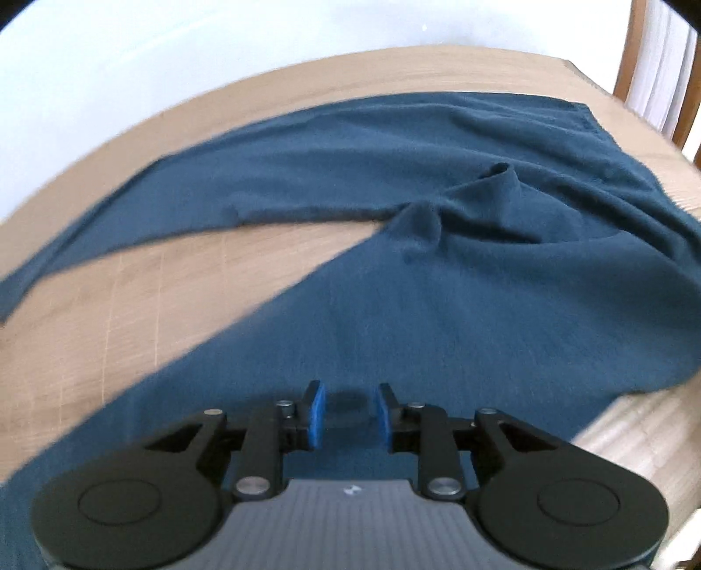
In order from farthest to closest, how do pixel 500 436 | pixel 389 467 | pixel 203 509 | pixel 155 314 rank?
pixel 155 314, pixel 389 467, pixel 500 436, pixel 203 509

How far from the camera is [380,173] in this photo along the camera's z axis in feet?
0.96

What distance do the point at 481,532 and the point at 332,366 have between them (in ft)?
0.50

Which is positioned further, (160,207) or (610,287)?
(160,207)

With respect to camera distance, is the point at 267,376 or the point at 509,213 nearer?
the point at 267,376

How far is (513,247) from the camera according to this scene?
0.22m

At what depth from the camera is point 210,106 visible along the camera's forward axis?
453 millimetres

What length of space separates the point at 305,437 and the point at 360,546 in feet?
0.18

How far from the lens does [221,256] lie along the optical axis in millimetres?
266

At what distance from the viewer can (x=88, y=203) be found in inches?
14.37

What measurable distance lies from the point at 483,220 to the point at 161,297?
0.910 ft

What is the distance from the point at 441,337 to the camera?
20.0cm

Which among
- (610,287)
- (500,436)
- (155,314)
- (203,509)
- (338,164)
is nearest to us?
(203,509)

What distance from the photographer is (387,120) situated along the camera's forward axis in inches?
13.22

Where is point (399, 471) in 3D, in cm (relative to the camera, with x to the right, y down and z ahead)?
(2.4, 8.3, 15.3)

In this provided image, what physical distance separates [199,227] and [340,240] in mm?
140

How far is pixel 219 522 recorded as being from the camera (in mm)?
48

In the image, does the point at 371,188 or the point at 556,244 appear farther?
the point at 371,188

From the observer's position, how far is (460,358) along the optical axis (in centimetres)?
19.2

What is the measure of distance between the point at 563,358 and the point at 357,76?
0.50 metres

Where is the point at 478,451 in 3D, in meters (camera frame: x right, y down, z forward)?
(0.037, 0.042, 0.085)

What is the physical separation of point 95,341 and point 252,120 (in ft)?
1.13

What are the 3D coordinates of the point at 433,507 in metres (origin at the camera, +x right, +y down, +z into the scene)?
(0.016, 0.038, 0.053)
